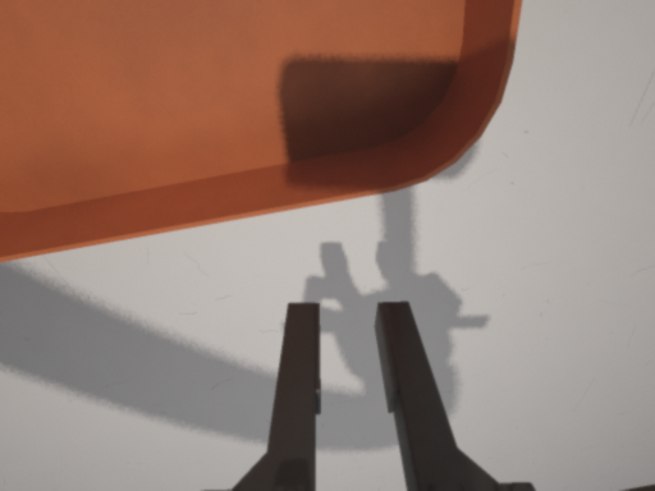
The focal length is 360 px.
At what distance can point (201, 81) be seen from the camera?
140 mm

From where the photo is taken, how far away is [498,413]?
348 mm

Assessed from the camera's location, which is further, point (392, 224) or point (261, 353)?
point (261, 353)

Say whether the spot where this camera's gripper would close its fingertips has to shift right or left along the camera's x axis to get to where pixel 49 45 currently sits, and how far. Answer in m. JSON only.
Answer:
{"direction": "left", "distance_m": 0.107}

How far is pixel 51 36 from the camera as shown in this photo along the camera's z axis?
12.8 centimetres

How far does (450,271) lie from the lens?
0.221 meters

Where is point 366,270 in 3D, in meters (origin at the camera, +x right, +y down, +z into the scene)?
(0.023, 0.015, 0.215)

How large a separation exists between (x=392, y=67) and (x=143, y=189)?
12.3 centimetres

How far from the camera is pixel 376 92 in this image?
0.485 ft

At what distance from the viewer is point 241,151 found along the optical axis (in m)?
0.160

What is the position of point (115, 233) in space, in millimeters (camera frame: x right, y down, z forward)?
(-84, -5, 141)

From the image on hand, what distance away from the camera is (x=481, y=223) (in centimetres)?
19.9

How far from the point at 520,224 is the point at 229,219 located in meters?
0.159

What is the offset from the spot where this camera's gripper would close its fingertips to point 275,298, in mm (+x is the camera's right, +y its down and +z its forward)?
(-39, 10, 105)

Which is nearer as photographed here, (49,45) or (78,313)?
(49,45)

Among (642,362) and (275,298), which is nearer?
(275,298)

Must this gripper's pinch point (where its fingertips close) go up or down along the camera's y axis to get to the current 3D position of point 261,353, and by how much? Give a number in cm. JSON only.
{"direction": "down", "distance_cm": 5.5}

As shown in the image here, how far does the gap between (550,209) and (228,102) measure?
17.5 centimetres

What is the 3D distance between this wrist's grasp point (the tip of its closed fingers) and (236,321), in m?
0.137

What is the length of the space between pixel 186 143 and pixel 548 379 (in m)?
0.340

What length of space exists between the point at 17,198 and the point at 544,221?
26.9cm

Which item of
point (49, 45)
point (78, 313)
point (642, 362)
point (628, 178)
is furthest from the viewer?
point (642, 362)

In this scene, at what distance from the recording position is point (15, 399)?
0.274m

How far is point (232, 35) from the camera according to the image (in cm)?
13.2

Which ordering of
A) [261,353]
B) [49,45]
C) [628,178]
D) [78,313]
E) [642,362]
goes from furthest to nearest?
[642,362] → [261,353] → [78,313] → [628,178] → [49,45]

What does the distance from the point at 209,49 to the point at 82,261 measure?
13.7 cm

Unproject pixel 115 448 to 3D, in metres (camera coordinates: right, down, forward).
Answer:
(-0.199, 0.191, 0.337)
